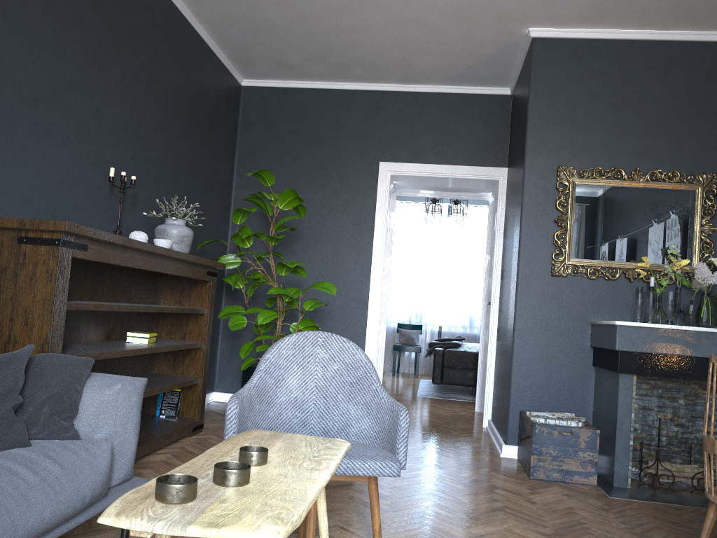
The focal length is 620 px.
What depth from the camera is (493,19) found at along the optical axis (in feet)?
14.2

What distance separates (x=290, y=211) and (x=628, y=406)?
3326 millimetres

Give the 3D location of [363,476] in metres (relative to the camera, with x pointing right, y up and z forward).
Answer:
(0.02, -0.72, 2.26)

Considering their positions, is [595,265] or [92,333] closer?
[92,333]

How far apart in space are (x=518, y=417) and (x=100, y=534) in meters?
2.83

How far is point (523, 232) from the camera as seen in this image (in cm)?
434

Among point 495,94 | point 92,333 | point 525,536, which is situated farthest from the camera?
point 495,94

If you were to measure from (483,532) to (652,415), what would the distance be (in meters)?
2.03

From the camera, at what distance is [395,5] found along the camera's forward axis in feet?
13.9

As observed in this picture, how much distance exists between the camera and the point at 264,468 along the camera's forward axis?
4.37 ft

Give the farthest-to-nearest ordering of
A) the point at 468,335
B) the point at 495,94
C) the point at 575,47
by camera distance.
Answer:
the point at 468,335
the point at 495,94
the point at 575,47

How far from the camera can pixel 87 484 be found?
1855mm

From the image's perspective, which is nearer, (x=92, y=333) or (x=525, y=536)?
(x=525, y=536)

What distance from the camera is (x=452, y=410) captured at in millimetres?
6271

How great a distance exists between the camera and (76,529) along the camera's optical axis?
7.67 ft

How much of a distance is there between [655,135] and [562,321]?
143 cm

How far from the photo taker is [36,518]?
1607 millimetres

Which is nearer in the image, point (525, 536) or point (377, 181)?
point (525, 536)

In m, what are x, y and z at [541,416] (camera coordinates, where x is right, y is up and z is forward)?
(1.16, -0.87, 3.93)

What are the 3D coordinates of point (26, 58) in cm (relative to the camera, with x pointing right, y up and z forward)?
(-153, 102, 287)

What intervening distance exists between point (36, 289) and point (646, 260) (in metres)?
3.58

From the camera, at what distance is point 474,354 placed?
285 inches

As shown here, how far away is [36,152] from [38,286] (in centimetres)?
82
